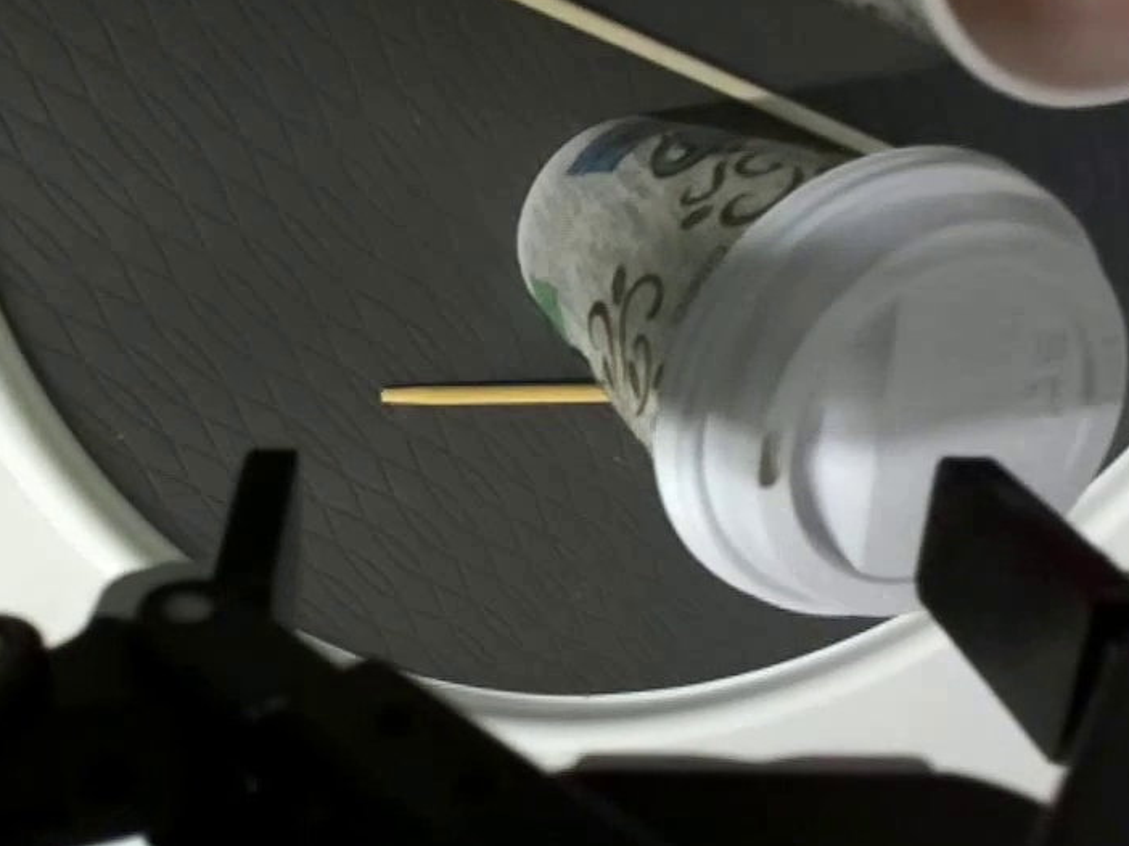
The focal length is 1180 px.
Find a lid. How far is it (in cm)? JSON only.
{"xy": [899, 340], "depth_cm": 19.7}
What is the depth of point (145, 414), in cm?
30.6
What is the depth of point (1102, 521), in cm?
41.0
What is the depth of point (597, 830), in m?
0.077
